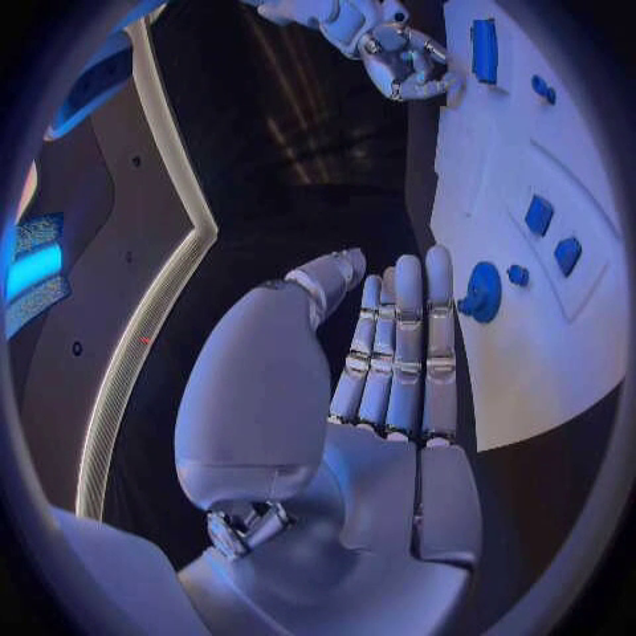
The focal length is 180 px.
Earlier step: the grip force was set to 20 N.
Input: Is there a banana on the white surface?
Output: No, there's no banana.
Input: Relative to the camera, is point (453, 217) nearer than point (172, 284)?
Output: Yes.
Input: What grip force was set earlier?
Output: The grip force was set to 20 N.
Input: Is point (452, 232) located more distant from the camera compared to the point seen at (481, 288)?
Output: Yes.
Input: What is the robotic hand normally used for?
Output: It is normally used for grasping and handling objects.
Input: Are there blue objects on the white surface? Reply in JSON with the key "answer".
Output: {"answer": "yes"}
